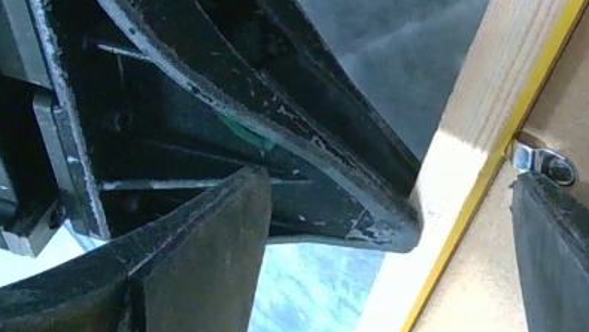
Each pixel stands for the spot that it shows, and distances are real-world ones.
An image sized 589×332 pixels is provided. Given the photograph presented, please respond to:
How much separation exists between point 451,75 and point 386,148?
0.085ft

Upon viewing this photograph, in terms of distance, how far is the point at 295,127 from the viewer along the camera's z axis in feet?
0.495

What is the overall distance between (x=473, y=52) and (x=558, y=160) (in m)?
0.031

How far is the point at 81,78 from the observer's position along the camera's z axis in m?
0.142

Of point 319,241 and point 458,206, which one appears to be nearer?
point 458,206

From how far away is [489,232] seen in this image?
6.58 inches

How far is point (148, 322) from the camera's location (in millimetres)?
90

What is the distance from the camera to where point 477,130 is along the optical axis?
0.464ft

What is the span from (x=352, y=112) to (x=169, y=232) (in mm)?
73

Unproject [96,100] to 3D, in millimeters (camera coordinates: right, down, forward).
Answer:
(-42, -15, 149)

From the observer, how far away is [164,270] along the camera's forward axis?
9.5 centimetres

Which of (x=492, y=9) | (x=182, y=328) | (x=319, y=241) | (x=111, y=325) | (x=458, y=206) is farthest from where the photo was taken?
(x=319, y=241)

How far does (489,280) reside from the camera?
0.575 feet

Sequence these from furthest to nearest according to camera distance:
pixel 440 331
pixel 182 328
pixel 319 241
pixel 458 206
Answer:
pixel 440 331 → pixel 319 241 → pixel 458 206 → pixel 182 328

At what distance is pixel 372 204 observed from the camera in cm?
16.4

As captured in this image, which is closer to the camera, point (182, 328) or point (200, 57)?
point (182, 328)

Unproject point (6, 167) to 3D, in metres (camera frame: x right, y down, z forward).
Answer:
(-0.062, 0.000, 0.157)

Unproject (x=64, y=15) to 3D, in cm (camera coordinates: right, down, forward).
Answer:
(-4.3, -2.9, 13.1)

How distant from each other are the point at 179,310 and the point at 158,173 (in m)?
0.070

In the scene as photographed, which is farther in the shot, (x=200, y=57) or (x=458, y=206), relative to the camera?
(x=458, y=206)

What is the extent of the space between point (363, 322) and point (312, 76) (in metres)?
0.098

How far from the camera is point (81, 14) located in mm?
135

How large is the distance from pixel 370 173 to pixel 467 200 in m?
0.025
